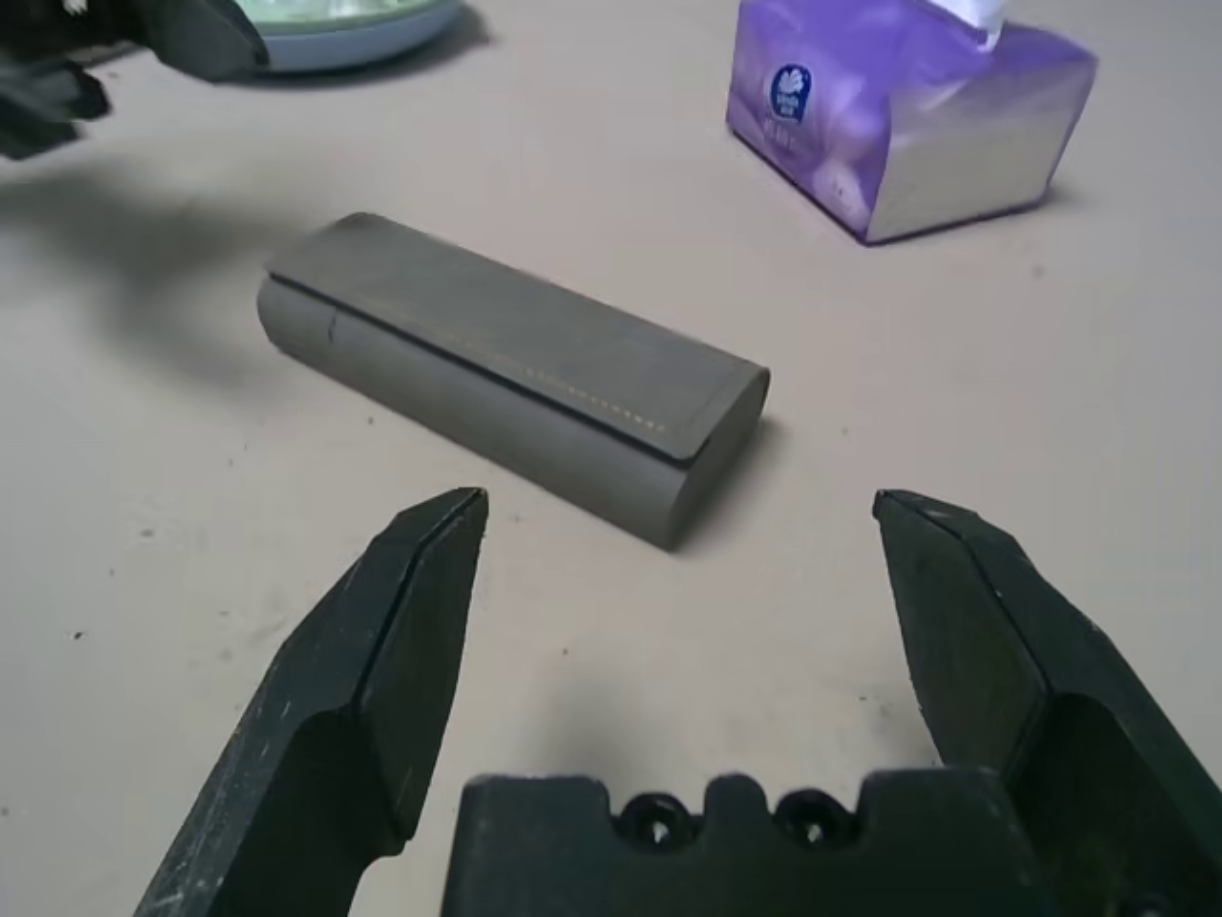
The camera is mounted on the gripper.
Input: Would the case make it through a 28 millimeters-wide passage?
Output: no
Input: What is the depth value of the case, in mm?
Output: 205 millimeters
